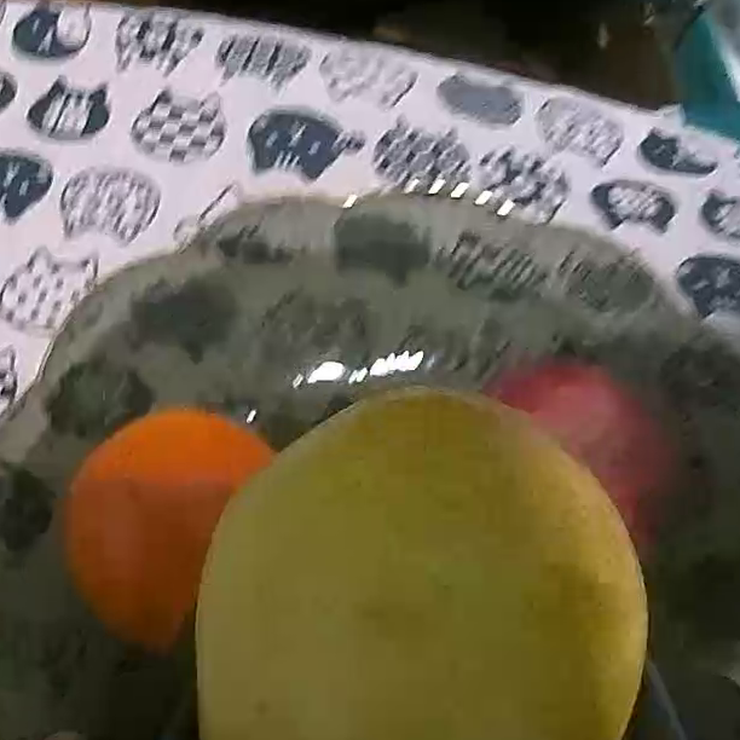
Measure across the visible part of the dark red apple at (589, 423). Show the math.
True span ≈ 5.5 cm
Edges: (532, 364), (663, 500)
Apparent span = √((663 - 532)² + (500 - 364)²) = 189 px
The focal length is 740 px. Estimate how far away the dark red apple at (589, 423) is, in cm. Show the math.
Distance = focal length × true span / apparent span = 740 × 5.5 / 189 = 21.5 cm
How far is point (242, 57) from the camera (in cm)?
30.0
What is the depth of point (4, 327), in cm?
24.7
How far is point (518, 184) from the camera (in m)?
0.316
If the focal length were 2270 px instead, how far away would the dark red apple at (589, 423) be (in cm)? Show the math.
Distance = focal length × true span / apparent span = 2270 × 5.5 / 189 = 66.1 cm
